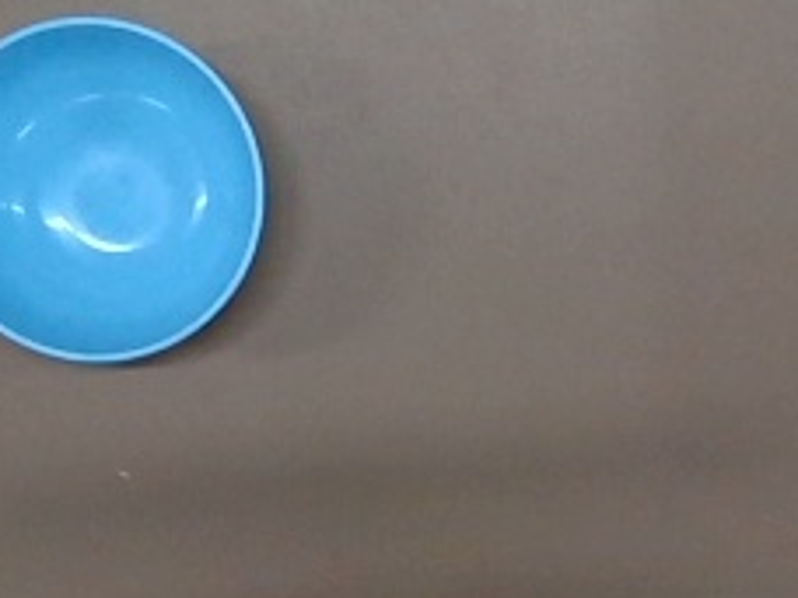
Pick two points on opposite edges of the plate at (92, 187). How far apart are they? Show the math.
True size ≈ 13.7 cm
Edges: (92, 19), (92, 361)
Size in pixels = 361 - 19 = 342 px
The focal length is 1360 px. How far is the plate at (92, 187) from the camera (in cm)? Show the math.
Depth = focal length · true size / size in pixels = 1360 · 13.7 / 342 = 54.5 cm
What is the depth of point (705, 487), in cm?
60.6
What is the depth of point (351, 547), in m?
0.606
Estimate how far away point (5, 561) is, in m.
0.602
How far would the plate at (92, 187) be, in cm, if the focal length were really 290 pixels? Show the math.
Depth = focal length · true size / size in pixels = 290 · 13.7 / 342 = 11.6 cm
